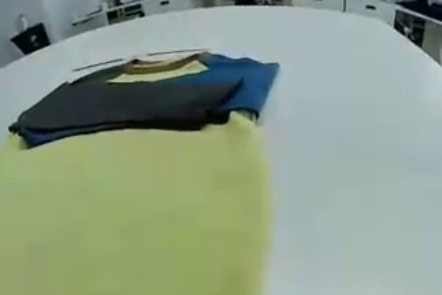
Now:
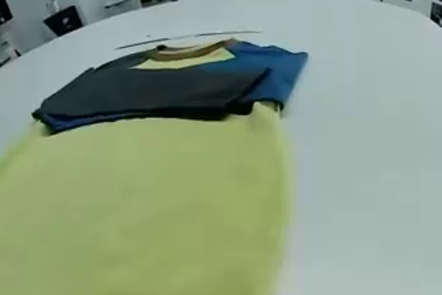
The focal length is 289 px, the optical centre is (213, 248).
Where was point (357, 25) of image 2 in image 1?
[324, 36]
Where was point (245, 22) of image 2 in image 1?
[212, 36]
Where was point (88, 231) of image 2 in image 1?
[46, 253]
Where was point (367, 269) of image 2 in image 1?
[315, 286]
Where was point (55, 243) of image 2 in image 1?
[17, 265]
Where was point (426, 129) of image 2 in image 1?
[386, 138]
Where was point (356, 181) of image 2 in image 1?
[307, 196]
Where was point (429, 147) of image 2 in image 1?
[388, 156]
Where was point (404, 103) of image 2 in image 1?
[364, 113]
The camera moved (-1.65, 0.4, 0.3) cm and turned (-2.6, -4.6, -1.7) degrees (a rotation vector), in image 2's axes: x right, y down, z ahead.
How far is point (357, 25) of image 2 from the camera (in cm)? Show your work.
Match in image 1: (324, 36)
Lens distortion: too large to triangulate
Depth by eye ~ 37.3 cm
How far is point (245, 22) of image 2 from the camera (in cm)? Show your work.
Match in image 1: (212, 36)
Lens distortion: too large to triangulate
Depth by eye ~ 41.9 cm
